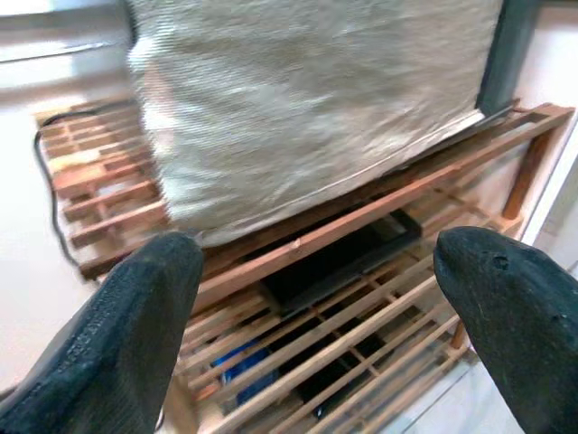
[request] Assess if the point at 208,88 is at a larger distance from the camera than the point at 385,89.
(A) No (B) Yes
[reply] A
[request] The point at 571,99 is how far from the camera?
(A) 0.490 metres (B) 0.268 metres (C) 0.896 metres
[reply] A
[request] Compute the depth of the point at 512,273 in camera coordinates.
(A) 0.023 metres (B) 0.040 metres (C) 0.069 metres
[reply] C
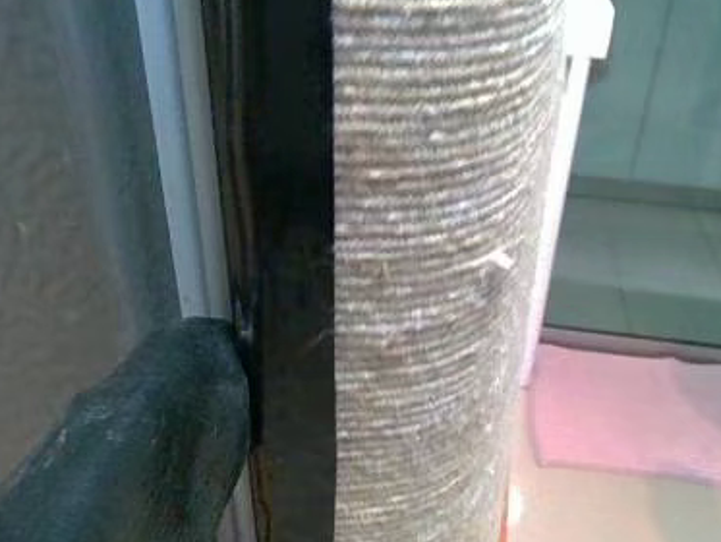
[request] Assess if the point at 265,113 is at a larger distance from the camera than the point at 105,318.
(A) No (B) Yes
[reply] A
[request] The point at 252,310 is how far from the camera?
(A) 0.053 metres (B) 0.149 metres (C) 0.089 metres
[reply] C
[request] Compute the depth of the point at 517,134 in camera coordinates.
(A) 0.157 metres (B) 0.084 metres
[reply] B
